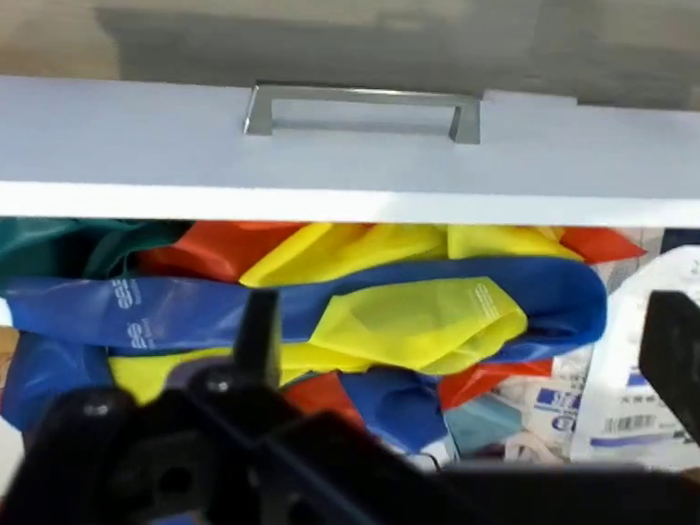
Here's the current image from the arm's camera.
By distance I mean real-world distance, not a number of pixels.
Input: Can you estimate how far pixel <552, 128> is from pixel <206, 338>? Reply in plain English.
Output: Just about 276 millimetres.
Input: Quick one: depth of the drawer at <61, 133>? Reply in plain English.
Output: Estimated at 369 millimetres.
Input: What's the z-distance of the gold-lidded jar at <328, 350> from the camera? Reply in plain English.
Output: I can't tell, because I don't see any gold-lidded jar.
